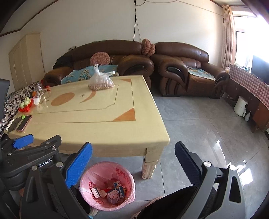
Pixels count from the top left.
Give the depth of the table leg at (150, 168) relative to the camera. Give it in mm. Looks like 501 mm.
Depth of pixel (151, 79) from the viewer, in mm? Roughly 1586 mm from the viewpoint.
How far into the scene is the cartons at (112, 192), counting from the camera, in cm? 45.0 cm.
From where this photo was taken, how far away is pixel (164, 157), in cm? Somewhere near 75.0 cm.
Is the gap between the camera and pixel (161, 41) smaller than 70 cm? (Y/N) N
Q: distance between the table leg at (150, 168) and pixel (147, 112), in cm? It's about 30.5 cm.
